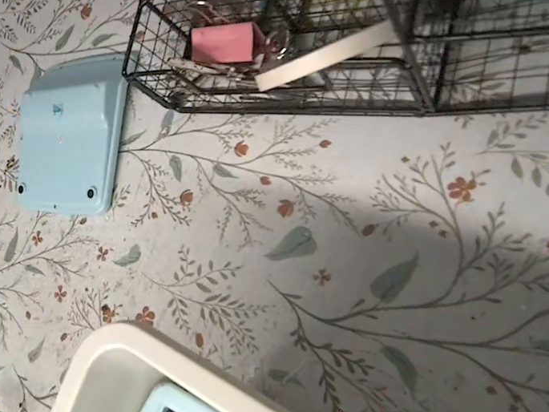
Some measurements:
Find the depth of pixel (14, 237). Roughly is fine. -> 50 cm
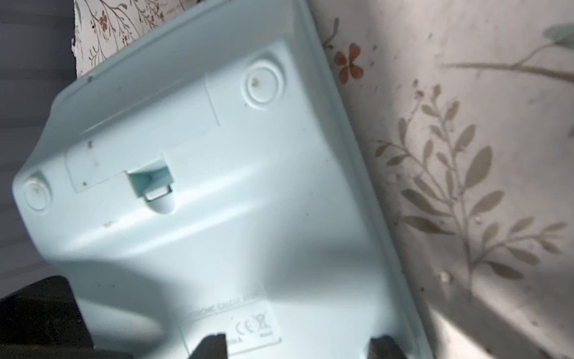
Find the depth of pixel (37, 96). Roughly is fine. -> 38 cm
